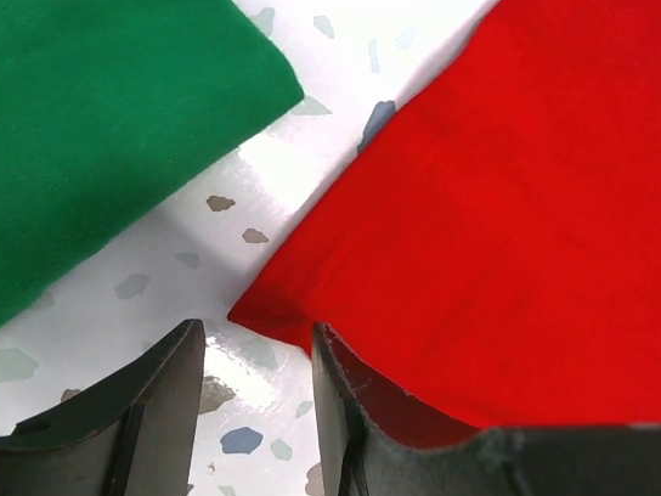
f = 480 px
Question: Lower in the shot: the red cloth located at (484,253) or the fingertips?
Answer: The fingertips.

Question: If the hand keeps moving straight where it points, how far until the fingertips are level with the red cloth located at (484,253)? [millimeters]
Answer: Approx. 43 millimeters.

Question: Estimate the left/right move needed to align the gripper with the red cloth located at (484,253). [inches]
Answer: Right 3.5 inches.

